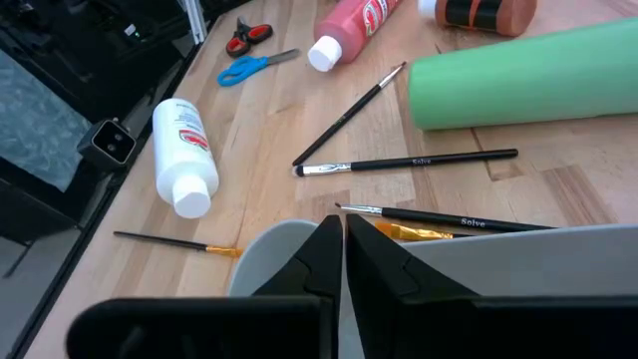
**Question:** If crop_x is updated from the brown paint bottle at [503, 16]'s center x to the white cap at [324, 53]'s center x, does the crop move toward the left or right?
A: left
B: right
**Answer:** A

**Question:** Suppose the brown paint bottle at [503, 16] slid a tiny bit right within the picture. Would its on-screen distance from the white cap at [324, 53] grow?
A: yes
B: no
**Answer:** A

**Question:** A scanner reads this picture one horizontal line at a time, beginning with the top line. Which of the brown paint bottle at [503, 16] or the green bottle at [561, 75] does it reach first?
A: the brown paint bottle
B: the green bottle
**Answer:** A

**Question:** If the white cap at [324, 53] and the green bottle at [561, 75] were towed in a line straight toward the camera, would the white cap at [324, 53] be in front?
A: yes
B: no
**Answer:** B

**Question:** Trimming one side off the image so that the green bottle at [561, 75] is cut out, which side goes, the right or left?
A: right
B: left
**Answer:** A

